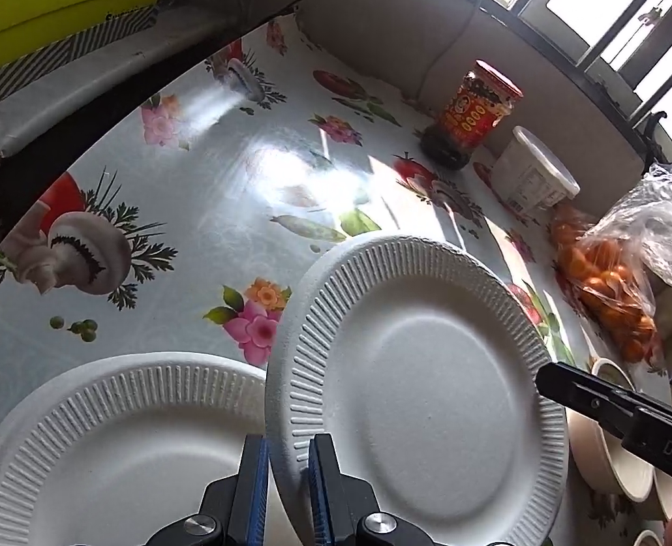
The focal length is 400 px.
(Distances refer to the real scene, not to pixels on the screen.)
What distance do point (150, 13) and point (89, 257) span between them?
39.4cm

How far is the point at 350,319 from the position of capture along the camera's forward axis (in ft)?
0.523

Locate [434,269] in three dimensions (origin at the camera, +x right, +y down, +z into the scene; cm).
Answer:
(4.8, -0.3, 19.2)

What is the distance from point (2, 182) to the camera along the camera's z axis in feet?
0.821

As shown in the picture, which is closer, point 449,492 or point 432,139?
point 449,492

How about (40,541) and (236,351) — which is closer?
(40,541)

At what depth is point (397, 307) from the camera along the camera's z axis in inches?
7.02

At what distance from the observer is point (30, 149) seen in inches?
10.40

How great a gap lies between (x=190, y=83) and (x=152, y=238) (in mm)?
163

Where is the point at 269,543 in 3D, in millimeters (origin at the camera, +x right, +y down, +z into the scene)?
(-27, 118, 145)

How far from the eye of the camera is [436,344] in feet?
0.599

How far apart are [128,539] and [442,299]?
0.582 ft

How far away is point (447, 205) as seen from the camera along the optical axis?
40.5cm

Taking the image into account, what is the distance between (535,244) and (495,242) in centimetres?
11.6

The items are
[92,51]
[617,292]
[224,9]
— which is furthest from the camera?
[224,9]

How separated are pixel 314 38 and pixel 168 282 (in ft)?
1.696

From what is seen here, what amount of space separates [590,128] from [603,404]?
60.9cm

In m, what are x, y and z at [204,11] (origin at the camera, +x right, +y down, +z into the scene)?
(-0.187, -0.431, 0.520)

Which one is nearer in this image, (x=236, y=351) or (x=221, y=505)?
(x=221, y=505)

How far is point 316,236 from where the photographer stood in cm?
27.9

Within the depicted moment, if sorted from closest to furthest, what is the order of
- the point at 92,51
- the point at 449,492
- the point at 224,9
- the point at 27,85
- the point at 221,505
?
1. the point at 221,505
2. the point at 449,492
3. the point at 27,85
4. the point at 92,51
5. the point at 224,9

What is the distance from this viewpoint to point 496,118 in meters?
0.417

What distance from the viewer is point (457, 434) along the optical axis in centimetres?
16.4
